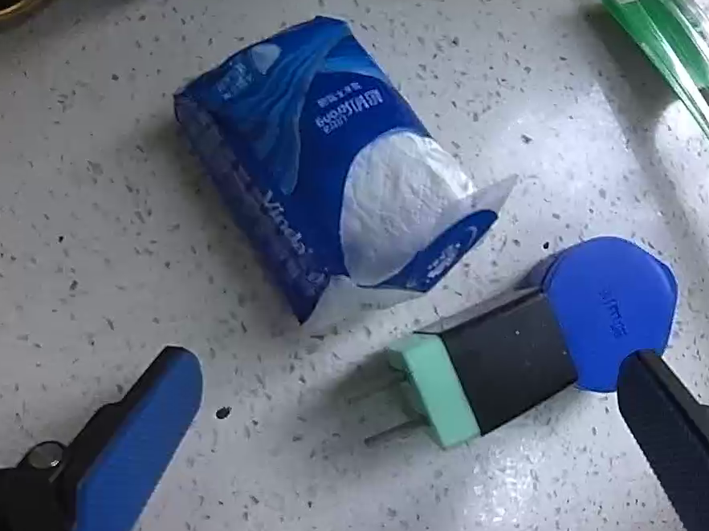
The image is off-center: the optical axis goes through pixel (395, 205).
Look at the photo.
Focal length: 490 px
### Assuming the axes x right, y down, z forward, what is the location of the blue tissue packet in centimetres relative to the camera?
(-1.8, -0.9, 11.1)

